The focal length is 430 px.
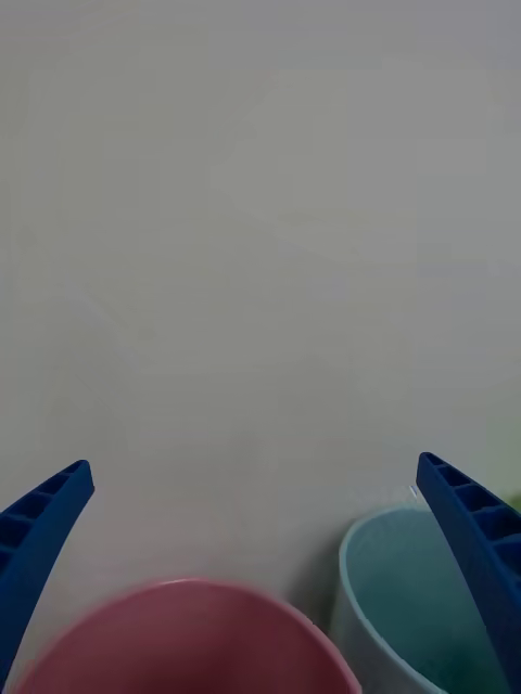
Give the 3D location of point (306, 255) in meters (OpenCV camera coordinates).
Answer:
(0.030, -0.059, 0.268)

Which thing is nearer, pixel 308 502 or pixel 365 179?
pixel 365 179

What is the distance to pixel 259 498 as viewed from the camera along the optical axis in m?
0.312

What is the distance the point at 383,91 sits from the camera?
0.833 ft

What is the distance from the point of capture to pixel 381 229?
27.7 cm

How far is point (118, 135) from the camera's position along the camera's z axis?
0.223 meters

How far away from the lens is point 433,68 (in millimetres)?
258

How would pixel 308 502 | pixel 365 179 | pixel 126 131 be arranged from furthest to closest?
1. pixel 308 502
2. pixel 365 179
3. pixel 126 131

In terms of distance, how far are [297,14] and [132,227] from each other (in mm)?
146

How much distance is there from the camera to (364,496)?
13.43 inches

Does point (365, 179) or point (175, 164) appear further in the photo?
point (365, 179)

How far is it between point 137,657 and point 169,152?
11.53 inches

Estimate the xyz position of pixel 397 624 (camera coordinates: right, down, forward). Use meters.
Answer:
(0.117, 0.232, 0.356)

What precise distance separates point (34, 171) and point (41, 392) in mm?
121

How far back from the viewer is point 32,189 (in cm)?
22.1

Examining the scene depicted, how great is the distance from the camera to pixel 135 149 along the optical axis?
22.6 centimetres

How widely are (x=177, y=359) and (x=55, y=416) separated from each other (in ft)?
0.261

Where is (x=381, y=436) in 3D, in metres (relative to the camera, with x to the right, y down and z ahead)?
(0.094, 0.067, 0.328)

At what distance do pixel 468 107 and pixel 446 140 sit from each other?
0.024 metres

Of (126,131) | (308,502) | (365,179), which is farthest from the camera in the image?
(308,502)

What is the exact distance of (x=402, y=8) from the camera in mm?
243

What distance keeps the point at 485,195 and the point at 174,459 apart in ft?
0.914
